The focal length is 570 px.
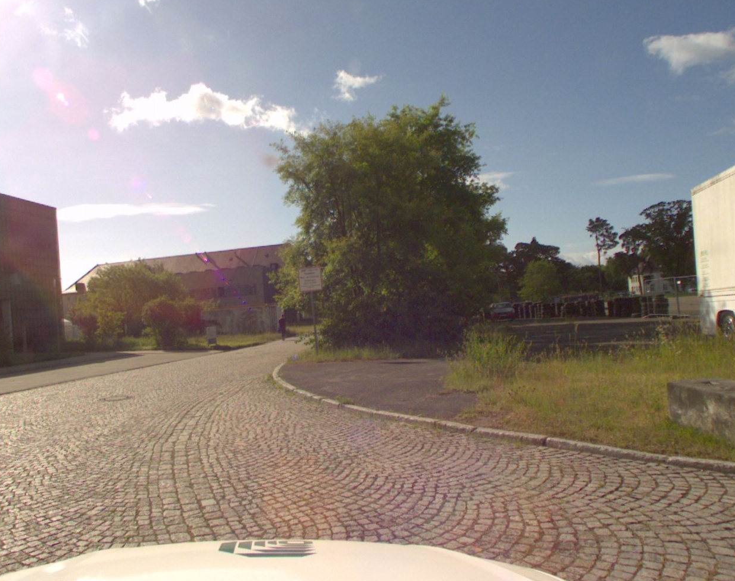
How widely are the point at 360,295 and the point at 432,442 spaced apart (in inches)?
507

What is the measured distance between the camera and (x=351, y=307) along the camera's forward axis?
2115cm

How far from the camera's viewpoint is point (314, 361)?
17.7 m

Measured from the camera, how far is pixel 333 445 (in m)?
6.78

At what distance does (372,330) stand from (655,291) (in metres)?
20.7

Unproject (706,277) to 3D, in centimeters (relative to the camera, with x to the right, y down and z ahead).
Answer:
(722, -23, 1446)

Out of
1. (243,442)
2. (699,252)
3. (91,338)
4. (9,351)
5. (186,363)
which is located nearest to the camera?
(243,442)

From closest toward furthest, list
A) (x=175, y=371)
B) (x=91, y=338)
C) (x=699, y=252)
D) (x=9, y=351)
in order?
(x=699, y=252), (x=175, y=371), (x=9, y=351), (x=91, y=338)

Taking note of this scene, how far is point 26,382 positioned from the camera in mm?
16117

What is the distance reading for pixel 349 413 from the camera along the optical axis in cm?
874

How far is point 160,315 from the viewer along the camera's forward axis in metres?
31.4

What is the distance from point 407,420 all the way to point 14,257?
1366 inches

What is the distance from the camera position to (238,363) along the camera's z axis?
1961 cm

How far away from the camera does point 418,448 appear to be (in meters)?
6.49

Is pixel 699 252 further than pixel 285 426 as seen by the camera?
Yes

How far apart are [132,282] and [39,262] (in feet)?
40.6

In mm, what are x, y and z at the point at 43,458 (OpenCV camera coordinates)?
(-3976, 2028, 6314)

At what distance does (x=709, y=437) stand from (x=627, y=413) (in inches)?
40.3

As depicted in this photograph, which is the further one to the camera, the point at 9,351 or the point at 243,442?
the point at 9,351

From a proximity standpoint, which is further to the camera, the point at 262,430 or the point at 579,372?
the point at 579,372

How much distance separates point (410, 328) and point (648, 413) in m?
12.9

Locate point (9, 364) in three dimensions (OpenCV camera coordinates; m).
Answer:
(-16.17, 3.25, 23.18)

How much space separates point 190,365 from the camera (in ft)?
66.5
